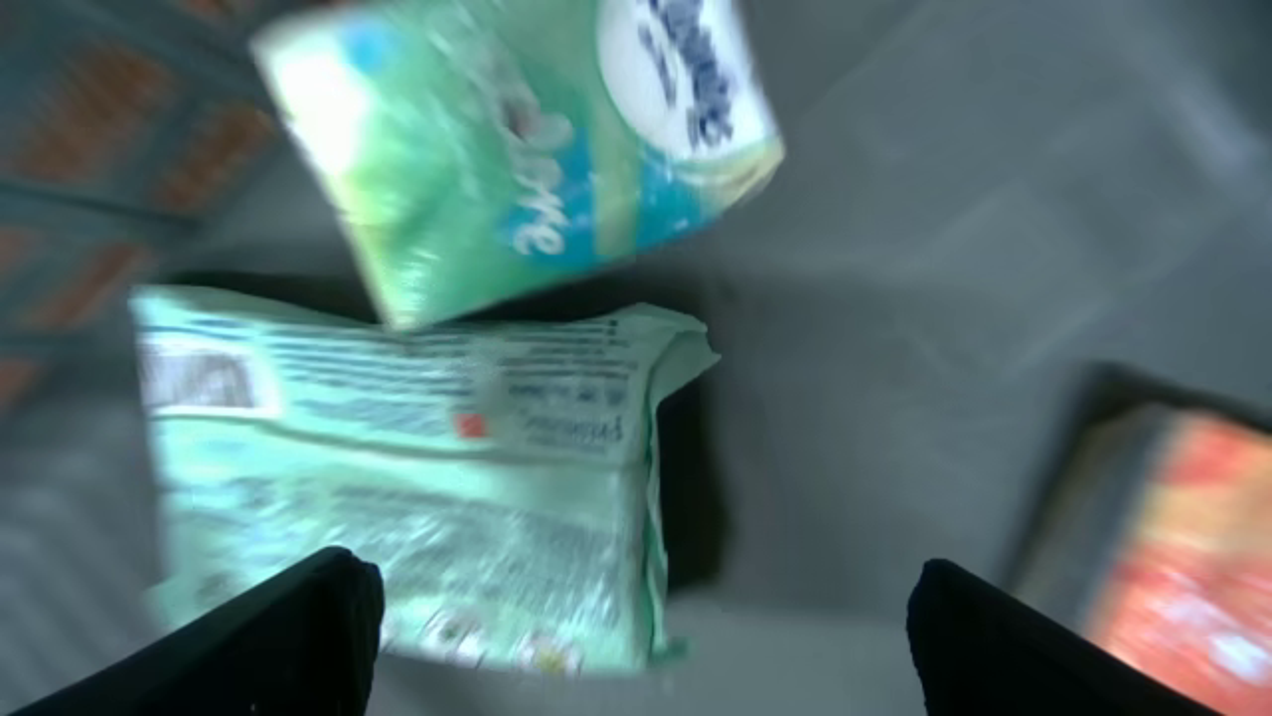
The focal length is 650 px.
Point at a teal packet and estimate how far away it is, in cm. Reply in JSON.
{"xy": [531, 136], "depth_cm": 10.5}
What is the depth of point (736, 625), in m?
0.147
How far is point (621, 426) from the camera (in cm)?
12.2
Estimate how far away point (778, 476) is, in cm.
14.1
